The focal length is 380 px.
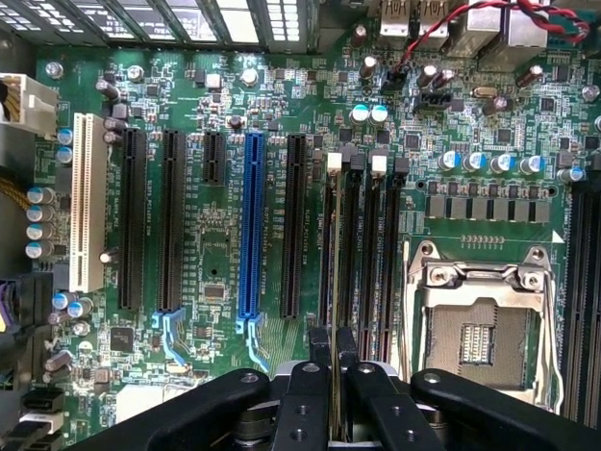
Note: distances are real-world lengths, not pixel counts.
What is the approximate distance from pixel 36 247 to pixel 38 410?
0.273 ft

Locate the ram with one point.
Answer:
[334, 400]

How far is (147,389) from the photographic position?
0.192 metres

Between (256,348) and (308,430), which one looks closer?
(308,430)

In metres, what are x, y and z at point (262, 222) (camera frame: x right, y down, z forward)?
(-0.019, -0.001, 0.191)

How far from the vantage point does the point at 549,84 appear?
0.189 metres

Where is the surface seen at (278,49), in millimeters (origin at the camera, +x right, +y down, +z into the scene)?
(-11, -87, 188)

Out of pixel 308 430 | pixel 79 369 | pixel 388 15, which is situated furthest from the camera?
pixel 79 369

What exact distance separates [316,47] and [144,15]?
0.079 meters

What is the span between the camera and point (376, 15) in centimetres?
18.1

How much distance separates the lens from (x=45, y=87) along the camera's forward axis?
183mm

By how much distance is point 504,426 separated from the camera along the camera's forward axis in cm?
8.1

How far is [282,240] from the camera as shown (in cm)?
19.2

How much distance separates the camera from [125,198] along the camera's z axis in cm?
18.6

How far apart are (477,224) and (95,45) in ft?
0.699

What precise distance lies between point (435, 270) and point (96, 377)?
0.182m

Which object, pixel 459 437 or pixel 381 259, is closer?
pixel 459 437

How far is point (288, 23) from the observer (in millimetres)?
162
